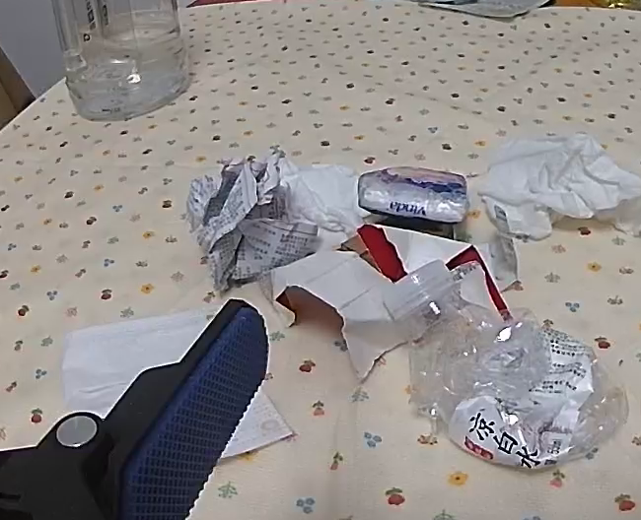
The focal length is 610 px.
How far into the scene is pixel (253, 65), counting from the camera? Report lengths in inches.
22.3 in
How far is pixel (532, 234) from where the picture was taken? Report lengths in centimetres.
33.1 cm
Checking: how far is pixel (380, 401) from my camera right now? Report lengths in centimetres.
26.6 cm
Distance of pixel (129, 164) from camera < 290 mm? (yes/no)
no
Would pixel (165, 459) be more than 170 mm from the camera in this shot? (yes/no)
no
